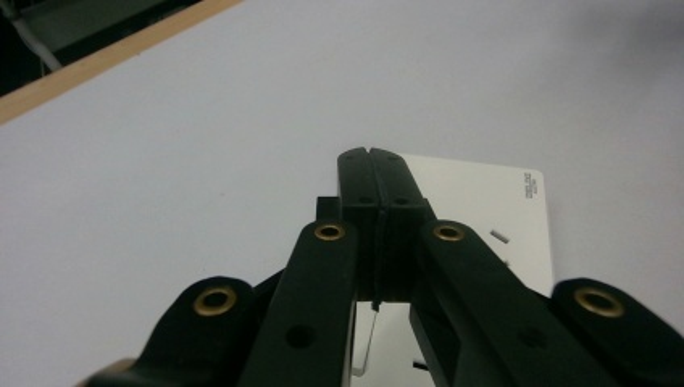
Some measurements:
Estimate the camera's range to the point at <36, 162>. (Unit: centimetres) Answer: 25.6 centimetres
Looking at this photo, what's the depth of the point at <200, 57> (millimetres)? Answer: 323 millimetres
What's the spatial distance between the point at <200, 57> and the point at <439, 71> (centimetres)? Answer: 21.6 centimetres
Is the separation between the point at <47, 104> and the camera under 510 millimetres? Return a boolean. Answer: True
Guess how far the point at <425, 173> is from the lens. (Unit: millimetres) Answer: 174 millimetres
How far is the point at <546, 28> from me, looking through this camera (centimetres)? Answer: 28.6 centimetres
